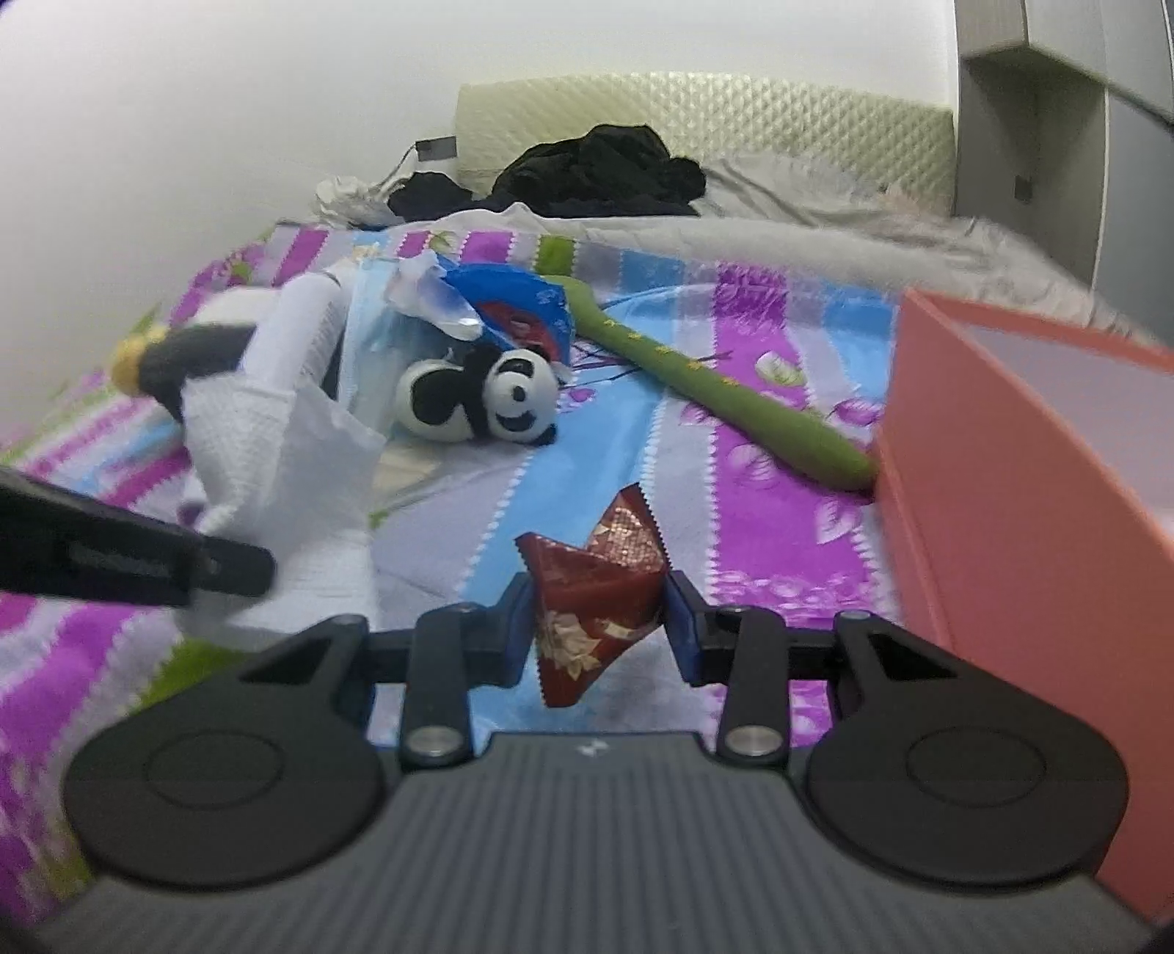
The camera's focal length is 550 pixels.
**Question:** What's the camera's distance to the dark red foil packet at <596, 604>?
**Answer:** Looks like 14.7 centimeters.

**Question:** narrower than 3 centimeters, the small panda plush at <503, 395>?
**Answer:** no

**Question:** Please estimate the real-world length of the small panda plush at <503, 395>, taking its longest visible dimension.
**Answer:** 10.4 centimeters end to end.

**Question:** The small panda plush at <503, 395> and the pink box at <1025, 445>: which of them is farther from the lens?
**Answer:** The small panda plush is more distant.

